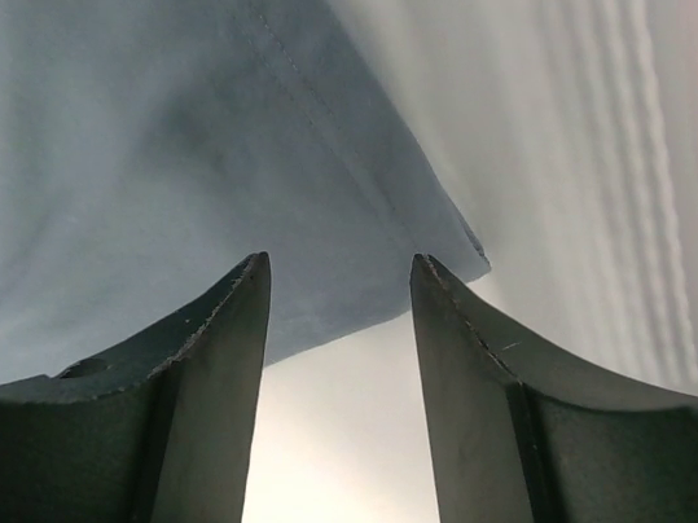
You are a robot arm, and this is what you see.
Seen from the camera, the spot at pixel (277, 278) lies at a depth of 19.1 cm.
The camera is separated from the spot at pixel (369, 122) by 16.9 cm.
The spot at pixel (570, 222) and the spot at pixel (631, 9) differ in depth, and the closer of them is the spot at pixel (631, 9).
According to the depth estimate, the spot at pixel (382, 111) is 16.7 cm from the camera.
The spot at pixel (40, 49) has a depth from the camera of 16.4 cm.
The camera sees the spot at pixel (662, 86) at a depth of 15.7 cm.
